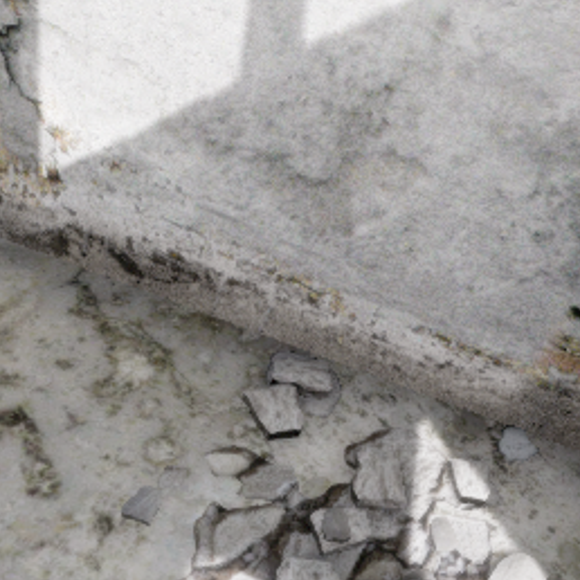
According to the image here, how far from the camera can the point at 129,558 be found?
2.85 meters

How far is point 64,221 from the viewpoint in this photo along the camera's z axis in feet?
13.4

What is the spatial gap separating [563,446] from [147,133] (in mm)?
2620

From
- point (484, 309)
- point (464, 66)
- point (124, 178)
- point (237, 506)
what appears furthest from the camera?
point (124, 178)

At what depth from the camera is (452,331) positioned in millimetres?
3517

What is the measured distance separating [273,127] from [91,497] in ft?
5.67

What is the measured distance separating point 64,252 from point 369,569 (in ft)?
7.90

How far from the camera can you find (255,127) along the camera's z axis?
3.36 metres

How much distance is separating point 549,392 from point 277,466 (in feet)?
4.56

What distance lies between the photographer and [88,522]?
9.69 ft

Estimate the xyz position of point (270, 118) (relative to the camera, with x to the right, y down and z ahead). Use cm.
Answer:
(-7, -78, 331)

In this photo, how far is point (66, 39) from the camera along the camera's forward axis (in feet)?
11.5

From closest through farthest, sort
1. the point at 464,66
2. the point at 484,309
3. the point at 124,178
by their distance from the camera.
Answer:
the point at 464,66
the point at 484,309
the point at 124,178

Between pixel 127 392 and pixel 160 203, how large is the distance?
951mm

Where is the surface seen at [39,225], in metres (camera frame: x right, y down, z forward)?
(-1.30, -0.35, 4.18)

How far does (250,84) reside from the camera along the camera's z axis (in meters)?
3.26

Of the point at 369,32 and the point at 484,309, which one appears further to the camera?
the point at 484,309

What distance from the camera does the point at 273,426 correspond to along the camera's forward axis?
3.38 meters

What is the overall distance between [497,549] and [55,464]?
1878 mm

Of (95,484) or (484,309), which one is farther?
(484,309)

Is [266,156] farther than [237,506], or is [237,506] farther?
[266,156]

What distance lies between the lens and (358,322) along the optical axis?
3.71m

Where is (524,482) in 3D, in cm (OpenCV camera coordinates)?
(115, 93, 338)
